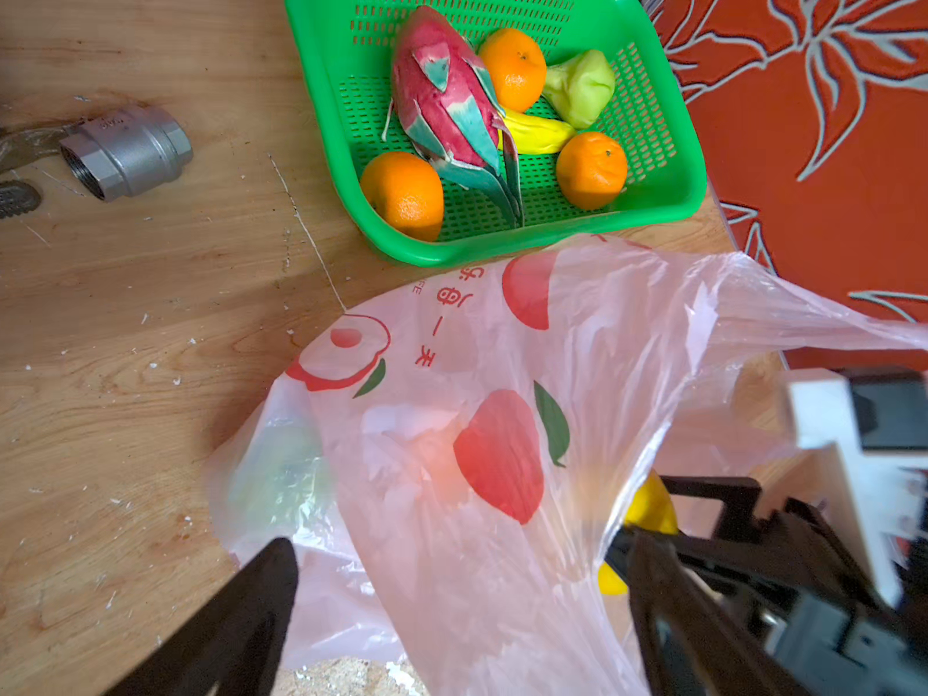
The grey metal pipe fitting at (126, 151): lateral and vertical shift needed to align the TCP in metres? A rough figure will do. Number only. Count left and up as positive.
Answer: (+0.21, +0.07)
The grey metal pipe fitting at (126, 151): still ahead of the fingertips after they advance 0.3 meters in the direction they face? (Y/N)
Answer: N
